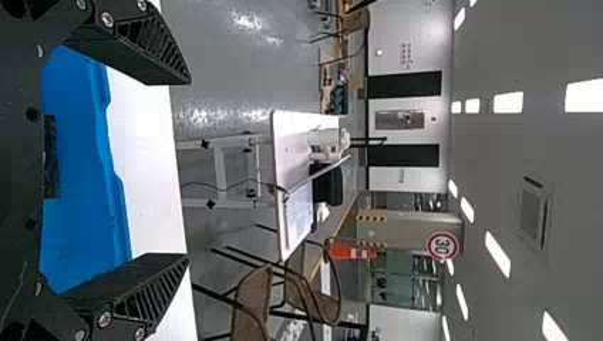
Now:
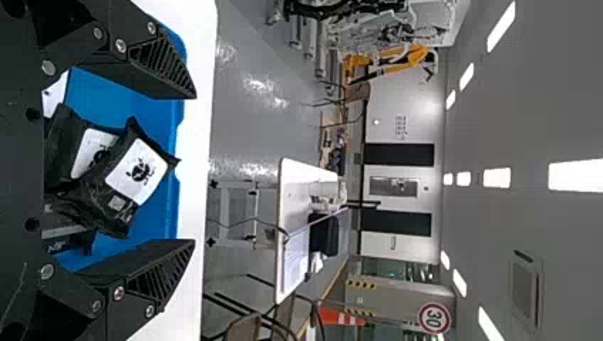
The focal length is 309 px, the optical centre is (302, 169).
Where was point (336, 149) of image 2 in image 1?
[337, 87]
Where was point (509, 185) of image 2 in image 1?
[521, 109]
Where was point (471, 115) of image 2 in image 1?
[482, 36]
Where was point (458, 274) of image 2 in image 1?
[466, 202]
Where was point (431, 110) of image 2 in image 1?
[438, 33]
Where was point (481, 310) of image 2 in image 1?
[488, 234]
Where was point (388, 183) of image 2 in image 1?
[394, 117]
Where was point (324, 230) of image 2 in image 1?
[327, 180]
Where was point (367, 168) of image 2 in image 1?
[372, 103]
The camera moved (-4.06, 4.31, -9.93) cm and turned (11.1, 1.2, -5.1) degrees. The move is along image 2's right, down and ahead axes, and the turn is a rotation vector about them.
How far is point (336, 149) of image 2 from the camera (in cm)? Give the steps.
Match in image 1: (337, 87)
Lens distortion: small
Without the rotation = (337, 87) rotated by (-11.1, -1.2, 5.1) degrees = (334, 152)
Parallax in y = 152 - 149 = 3 px, too small to triangulate
Depth by eye ≈ 538.9 cm
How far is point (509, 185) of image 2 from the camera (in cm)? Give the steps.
Match in image 1: (521, 109)
Lens distortion: small
Without the rotation = (521, 109) rotated by (-11.1, -1.2, 5.1) degrees = (511, 189)
Parallax in y = 189 - 185 = 4 px, too small to triangulate
Depth by eye ≈ 425.3 cm
